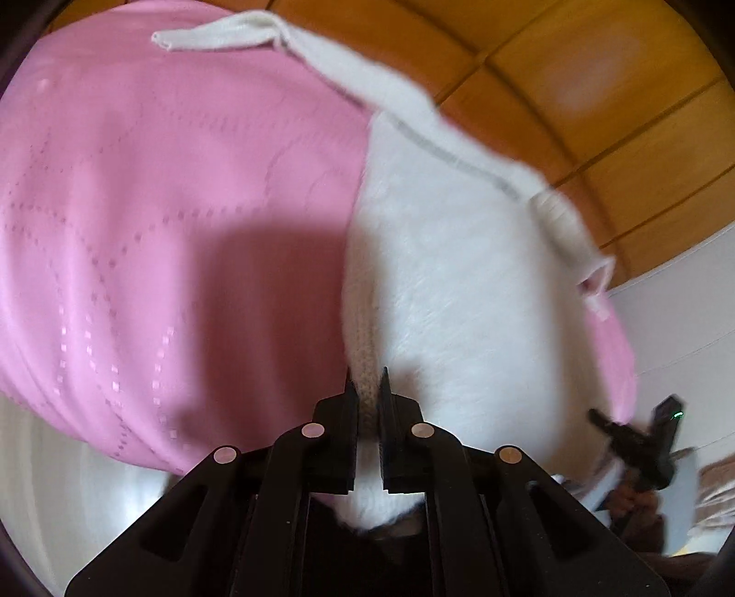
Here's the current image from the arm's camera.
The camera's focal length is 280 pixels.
If you measured straight from the pink cloth at (161, 207) to the white garment at (460, 285) with a ruler, what would you get? A rough figure will do.
202 mm

The surface at (271, 340) and the white garment at (460, 285): which is further from the camera?
The white garment at (460, 285)

How far is the pink cloth at (161, 207) from where the picture was taken? A rough figure will do.
108 mm

Estimate the extra distance from the camera to the surface at (321, 204) compared with the surface at (252, 415). A rough figure will do.
63 mm

The surface at (249, 91) or the surface at (206, 430), which one's closer?
The surface at (206, 430)

Which is nearer in depth, the surface at (453, 264) or the surface at (287, 377)?
The surface at (287, 377)

